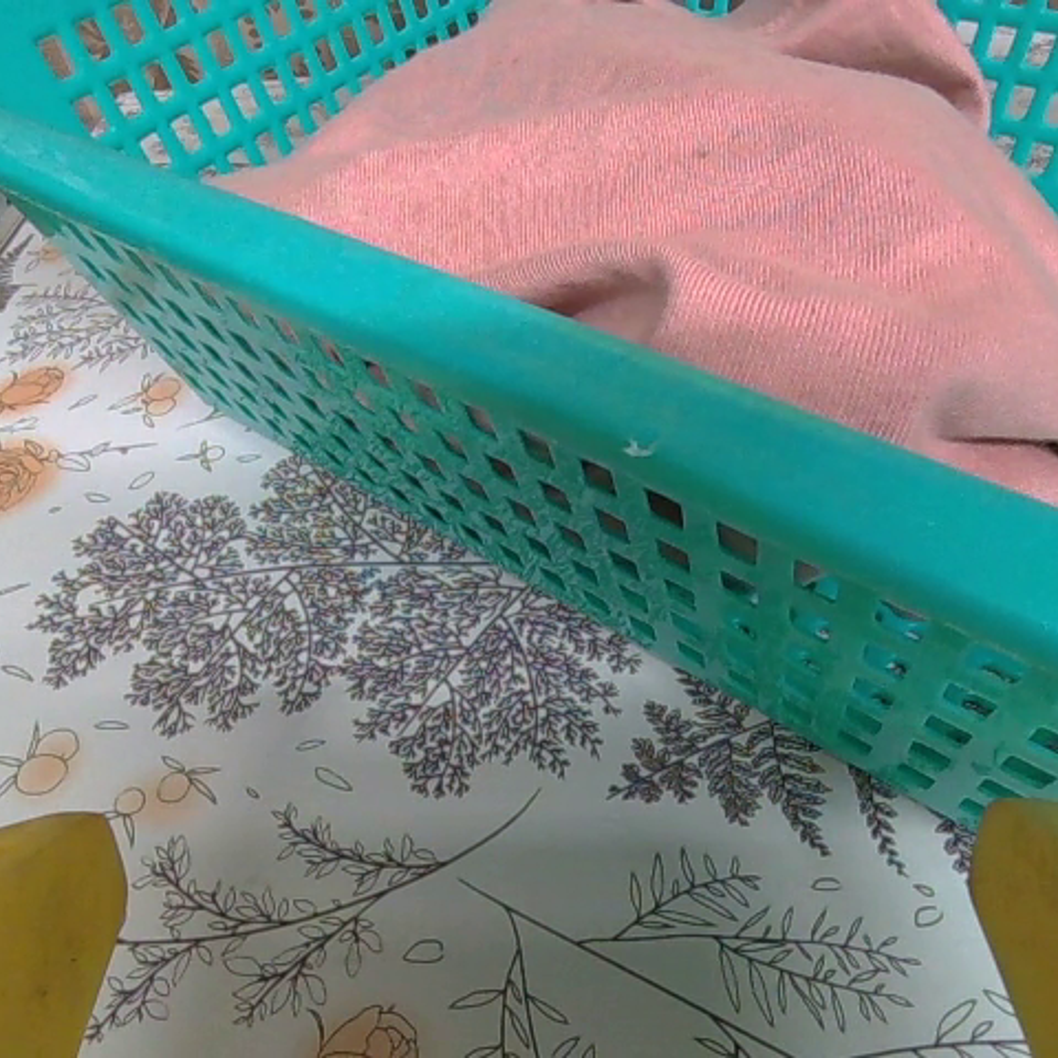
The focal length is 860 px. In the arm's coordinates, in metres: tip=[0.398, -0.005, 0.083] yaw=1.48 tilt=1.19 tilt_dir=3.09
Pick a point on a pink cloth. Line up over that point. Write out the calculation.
Pink cloth: at (768, 159)
Where the gripper would land: (578, 1000)
Offset right in the picture ≈ 0.039 m
Offset up in the picture ≈ 0.095 m
Picture right, in the arm's axes = (cos(yaw), sin(yaw)) = (cos(1.48), sin(1.48)) = (0.091, 0.996)
Picture up, in the arm's axes = (-sin(yaw), cos(yaw)) = (-0.996, 0.091)
Move = offset right × picture right + offset up × picture up = 0.039 × (0.091, 0.996) + 0.095 × (-0.996, 0.091) = (-0.091, 0.047) m
New position = tip + move = (0.398, -0.005) + (-0.091, 0.047) = (0.307, 0.042) m
Length of the move = √((-0.091)² + 0.047²) = 0.102 m
Lined up before moving (within 0.02 m)? 0.102 ≥ 0.02, so no
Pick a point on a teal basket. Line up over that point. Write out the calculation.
Teal basket: at (920, 655)
Where the gripper would land: (578, 1000)
Offset right in the picture ≈ 0.046 m
Offset up in the picture ≈ 0.022 m
Picture right, in the arm's axes = (cos(yaw), sin(yaw)) = (cos(1.48), sin(1.48)) = (0.091, 0.996)
Picture up, in the arm's axes = (-sin(yaw), cos(yaw)) = (-0.996, 0.091)
Move = offset right × picture right + offset up × picture up = 0.046 × (0.091, 0.996) + 0.022 × (-0.996, 0.091) = (-0.018, 0.048) m
New position = tip + move = (0.398, -0.005) + (-0.018, 0.048) = (0.380, 0.043) m
Length of the move = √((-0.018)² + 0.048²) = 0.051 m
Lined up before moving (within 0.02 m)? 0.051 ≥ 0.02, so no
